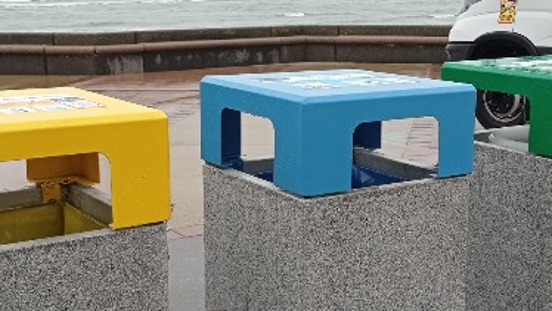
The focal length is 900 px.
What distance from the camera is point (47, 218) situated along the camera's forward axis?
2.35 metres

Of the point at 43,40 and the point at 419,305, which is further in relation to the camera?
the point at 43,40

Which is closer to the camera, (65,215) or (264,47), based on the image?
(65,215)

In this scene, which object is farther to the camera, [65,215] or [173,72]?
[173,72]

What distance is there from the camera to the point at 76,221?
229cm

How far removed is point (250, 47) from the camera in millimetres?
15146

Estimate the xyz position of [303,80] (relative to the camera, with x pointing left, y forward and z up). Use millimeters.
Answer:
(-73, 2407, 201)

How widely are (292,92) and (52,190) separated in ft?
2.30

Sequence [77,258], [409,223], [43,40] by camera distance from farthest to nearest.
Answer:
[43,40] > [409,223] > [77,258]

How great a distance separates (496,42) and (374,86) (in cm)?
680

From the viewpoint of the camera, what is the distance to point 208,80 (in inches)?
94.7

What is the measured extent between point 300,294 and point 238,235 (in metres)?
0.29

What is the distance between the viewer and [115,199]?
74.6 inches

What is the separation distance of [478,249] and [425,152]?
15.6 ft

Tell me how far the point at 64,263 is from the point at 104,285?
10 cm

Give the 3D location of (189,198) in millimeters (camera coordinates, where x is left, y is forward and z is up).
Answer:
(577, 6044, -287)

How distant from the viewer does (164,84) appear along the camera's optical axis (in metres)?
12.8

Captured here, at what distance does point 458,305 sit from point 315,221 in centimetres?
55

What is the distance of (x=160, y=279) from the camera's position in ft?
6.44

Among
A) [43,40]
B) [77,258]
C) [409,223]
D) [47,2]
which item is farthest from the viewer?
[47,2]

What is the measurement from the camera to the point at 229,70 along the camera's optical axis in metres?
14.7

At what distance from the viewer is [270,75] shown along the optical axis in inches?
99.1

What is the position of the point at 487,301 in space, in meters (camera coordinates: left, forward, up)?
(-0.68, 2.88, -0.47)
